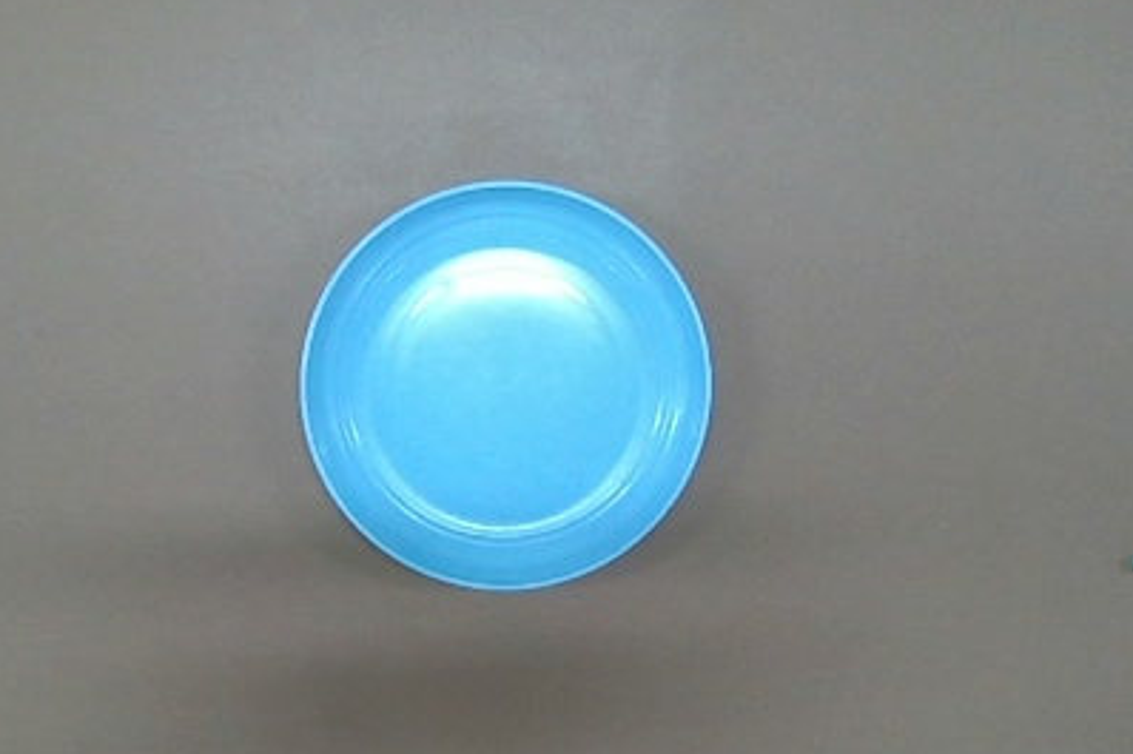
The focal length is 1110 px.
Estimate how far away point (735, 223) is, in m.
0.540
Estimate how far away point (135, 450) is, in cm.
56.2
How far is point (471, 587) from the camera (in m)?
0.561
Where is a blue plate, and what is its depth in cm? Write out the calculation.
Pixel: (505, 362)
Edges: (300, 385), (710, 385)
Span in the image = 710 - 300 = 410 px
Real span: about 19.7 cm
Depth = focal length * real span / span in the image = 1110 * 19.7 / 410 = 53.3 cm
